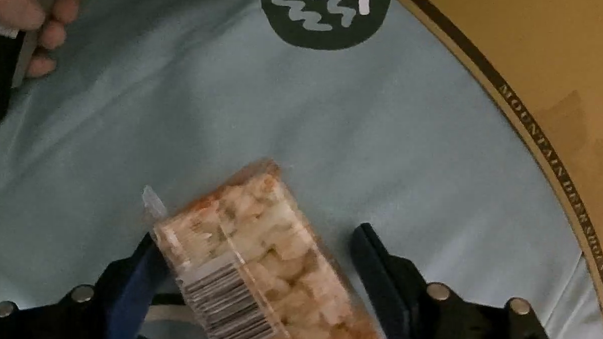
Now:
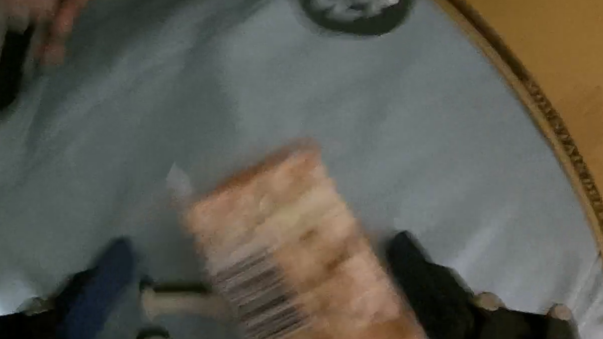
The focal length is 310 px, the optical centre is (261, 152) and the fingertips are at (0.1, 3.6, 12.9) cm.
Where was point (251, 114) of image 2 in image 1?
[222, 132]
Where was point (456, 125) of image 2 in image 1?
[430, 134]
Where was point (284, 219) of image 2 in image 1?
[248, 235]
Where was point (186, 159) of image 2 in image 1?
[160, 177]
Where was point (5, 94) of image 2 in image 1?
out of view
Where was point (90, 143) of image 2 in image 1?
[71, 160]
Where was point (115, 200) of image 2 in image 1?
[93, 216]
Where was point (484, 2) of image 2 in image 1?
[457, 8]
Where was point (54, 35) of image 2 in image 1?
[43, 47]
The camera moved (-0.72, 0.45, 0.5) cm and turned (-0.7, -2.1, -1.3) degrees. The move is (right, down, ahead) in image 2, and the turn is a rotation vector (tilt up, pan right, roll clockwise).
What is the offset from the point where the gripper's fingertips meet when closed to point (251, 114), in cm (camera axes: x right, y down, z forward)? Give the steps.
In image 1: (222, 132)
Lens distortion: small
Corrected for the turn = (222, 132) rotated by (0.7, 2.1, 1.3) degrees = (234, 128)
Disparity in x = 234 − 251 = -17 px
Pixels from centre = 234 − 261 = -27 px
Depth = (focal length × move right − pixels from centre × move ahead) / disparity = (310 × (-0.72) − (-27) × 0.5) / (-17) = (-223.2 − (-13.5)) / (-17) = -209.7 / (-17) = 12.3 cm
Right of the camera = (x − centre x) × depth / focal length = (251 − 261) × 12.3 / 310 = -0.4 cm
Down from the camera = (y − centre y) × depth / focal length = (114 − 152) × 12.3 / 310 = -1.5 cm
Offset = (right, down, depth) − fingertips = (-0.4, -1.5, 12.3) − (0.1, 3.6, 12.9) = (-0.5, -5.1, -0.6) cm
Would the fingertips close on that exact spot? no
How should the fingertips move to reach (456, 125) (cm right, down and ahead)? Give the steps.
In image 1: (430, 134)
Lens distortion: too large to triangulate
Depth by eye ≈ 12.6 cm
Right of the camera ≈ 9.3 cm
Down from the camera ≈ -1.3 cm
Offset = (right, down, depth) − fingertips = (9.3, -1.3, 12.6) − (0.1, 3.6, 12.9) = (9.2, -4.9, -0.3) cm
Would the fingertips close on that exact spot? no
